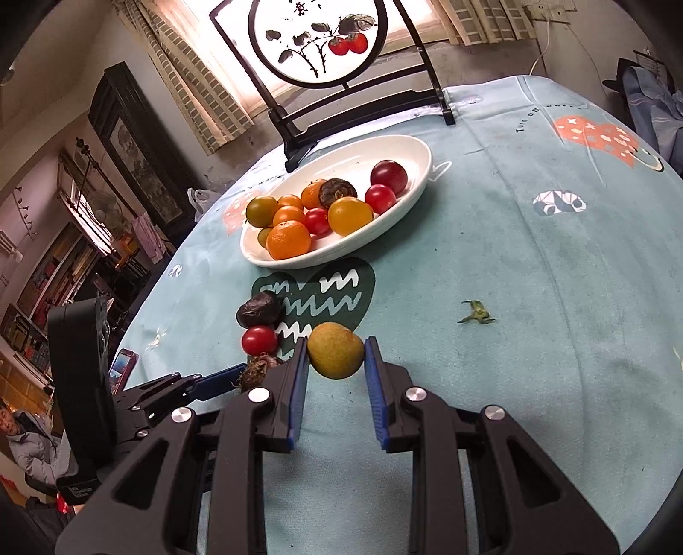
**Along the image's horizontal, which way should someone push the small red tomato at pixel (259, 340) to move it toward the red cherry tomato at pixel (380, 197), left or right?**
right

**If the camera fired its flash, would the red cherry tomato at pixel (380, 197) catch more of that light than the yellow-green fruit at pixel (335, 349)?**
no

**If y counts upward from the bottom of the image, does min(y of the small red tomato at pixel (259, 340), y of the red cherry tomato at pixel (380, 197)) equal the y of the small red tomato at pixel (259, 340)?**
yes

